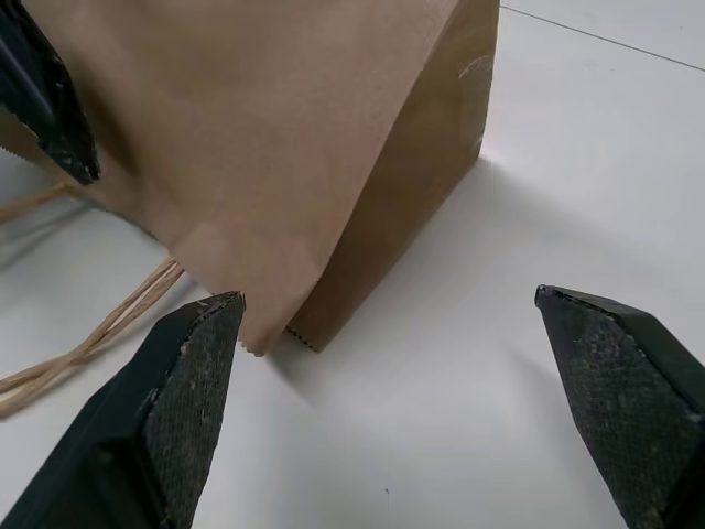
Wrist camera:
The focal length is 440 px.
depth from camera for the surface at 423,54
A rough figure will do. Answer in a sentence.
Its depth is about 4 inches.
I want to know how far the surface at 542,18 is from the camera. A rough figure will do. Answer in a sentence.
That's 10 inches.
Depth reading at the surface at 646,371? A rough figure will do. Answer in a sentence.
The camera is 3 inches from the surface at 646,371.
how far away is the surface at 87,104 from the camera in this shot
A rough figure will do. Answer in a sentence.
It's 7 inches away.
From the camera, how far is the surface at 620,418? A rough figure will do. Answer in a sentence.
The surface at 620,418 sits about 3 inches away.
